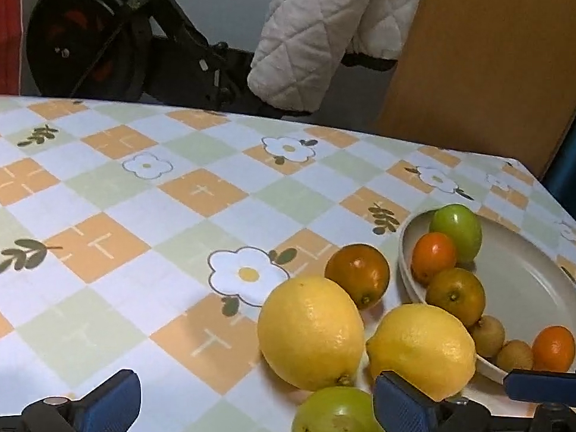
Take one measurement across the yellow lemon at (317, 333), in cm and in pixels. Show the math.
Actual size ≈ 5.4 cm
Edge pixels: (257, 333), (363, 333)
Apparent size = 363 − 257 = 106 px
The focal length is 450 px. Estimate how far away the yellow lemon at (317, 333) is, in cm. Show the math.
Depth = focal length × actual size ÷ apparent size = 450 × 5.4 ÷ 106 = 22.9 cm
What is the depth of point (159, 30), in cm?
108.1
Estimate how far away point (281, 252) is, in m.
0.33
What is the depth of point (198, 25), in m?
1.26
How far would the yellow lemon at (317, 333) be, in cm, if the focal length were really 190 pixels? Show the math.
Depth = focal length × actual size ÷ apparent size = 190 × 5.4 ÷ 106 = 9.7 cm
